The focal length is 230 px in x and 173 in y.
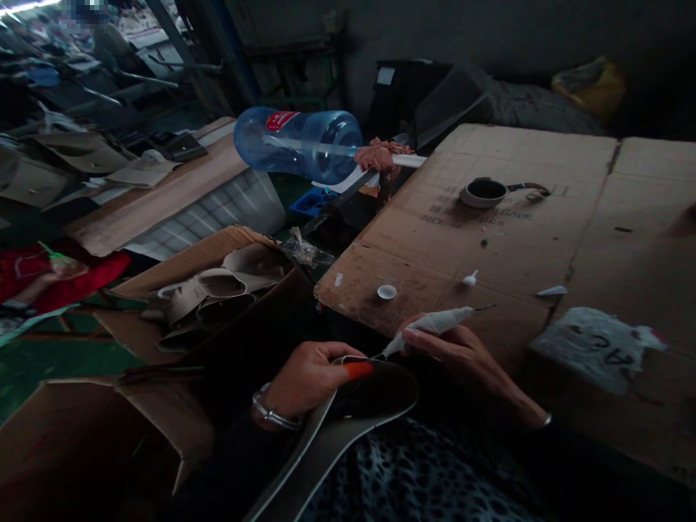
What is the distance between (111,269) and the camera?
74.9cm

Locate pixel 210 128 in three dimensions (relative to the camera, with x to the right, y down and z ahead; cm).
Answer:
(-67.9, -86.9, 103.9)

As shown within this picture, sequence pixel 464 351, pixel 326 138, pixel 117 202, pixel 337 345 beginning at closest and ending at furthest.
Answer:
pixel 464 351, pixel 337 345, pixel 326 138, pixel 117 202

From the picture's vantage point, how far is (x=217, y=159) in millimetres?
903

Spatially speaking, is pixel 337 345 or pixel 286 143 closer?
pixel 337 345

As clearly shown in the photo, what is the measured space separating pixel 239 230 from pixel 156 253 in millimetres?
337

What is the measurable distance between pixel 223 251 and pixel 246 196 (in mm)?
357

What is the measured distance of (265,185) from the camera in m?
1.065

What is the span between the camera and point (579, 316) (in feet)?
1.019

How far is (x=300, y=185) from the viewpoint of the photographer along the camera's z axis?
1.615m

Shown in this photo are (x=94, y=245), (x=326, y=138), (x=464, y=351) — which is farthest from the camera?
(x=94, y=245)

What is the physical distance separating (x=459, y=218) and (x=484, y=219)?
44 millimetres

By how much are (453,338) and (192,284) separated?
970 mm

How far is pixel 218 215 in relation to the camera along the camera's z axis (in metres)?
0.956

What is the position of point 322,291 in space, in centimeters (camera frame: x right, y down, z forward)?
(-4.9, 7.4, 41.8)

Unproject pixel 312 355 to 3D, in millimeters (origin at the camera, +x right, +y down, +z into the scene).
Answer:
(-42, 147, 265)

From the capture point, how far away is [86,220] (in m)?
0.758

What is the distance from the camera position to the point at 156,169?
0.885 meters

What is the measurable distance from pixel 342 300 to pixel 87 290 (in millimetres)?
985

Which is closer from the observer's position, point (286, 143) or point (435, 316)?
point (435, 316)

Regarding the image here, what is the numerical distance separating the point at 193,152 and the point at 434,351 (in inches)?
51.19

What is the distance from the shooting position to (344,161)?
67.0 cm

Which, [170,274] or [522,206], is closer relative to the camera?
[522,206]
